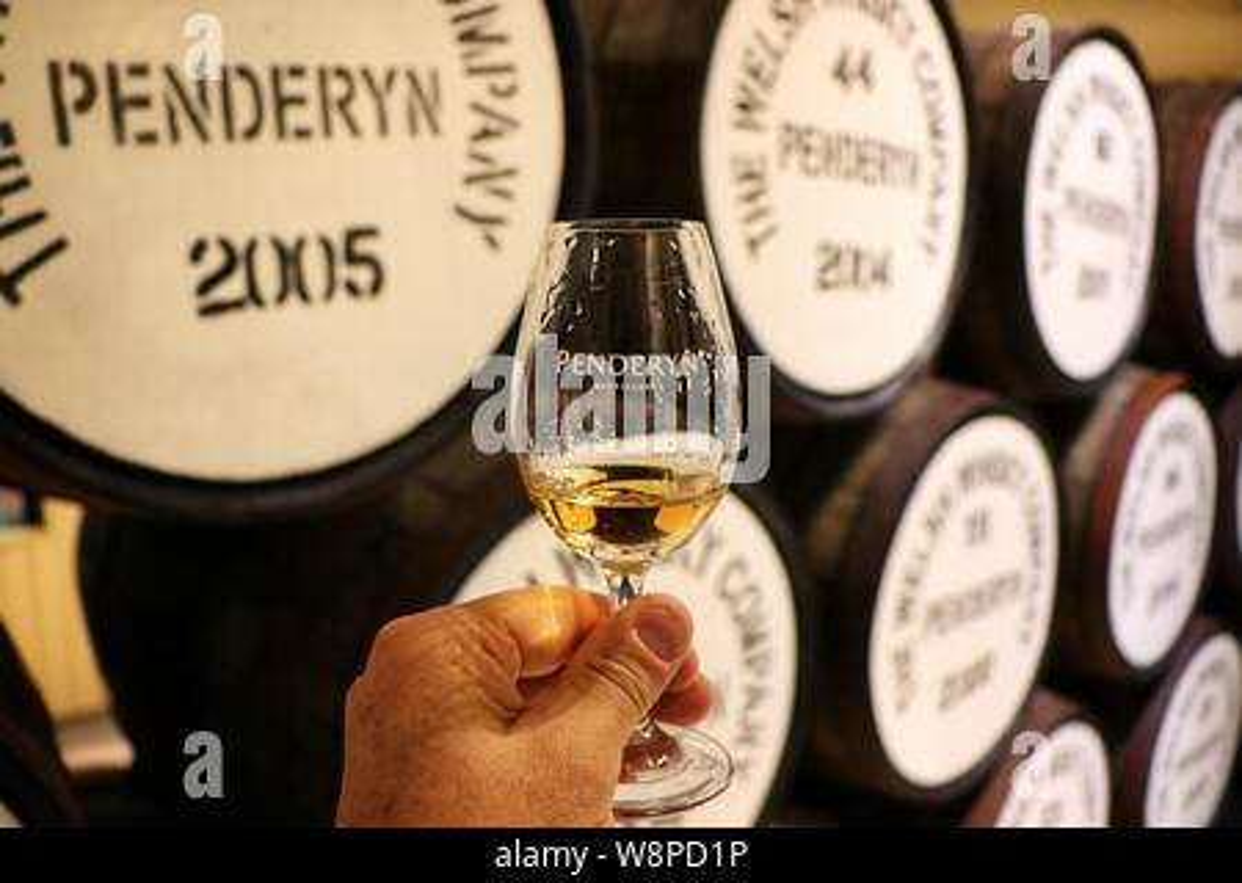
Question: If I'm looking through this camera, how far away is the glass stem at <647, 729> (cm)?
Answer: 47.0 cm

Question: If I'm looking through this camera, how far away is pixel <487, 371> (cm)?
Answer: 49.7 cm

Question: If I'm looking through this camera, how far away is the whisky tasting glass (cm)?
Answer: 44.4 cm

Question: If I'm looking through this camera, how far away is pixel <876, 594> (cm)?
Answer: 66.4 cm

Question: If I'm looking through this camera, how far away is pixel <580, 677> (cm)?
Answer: 42.0 cm

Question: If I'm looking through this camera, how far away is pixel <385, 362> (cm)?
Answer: 47.9 cm

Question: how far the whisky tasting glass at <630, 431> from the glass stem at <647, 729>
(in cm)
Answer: 8.3 cm

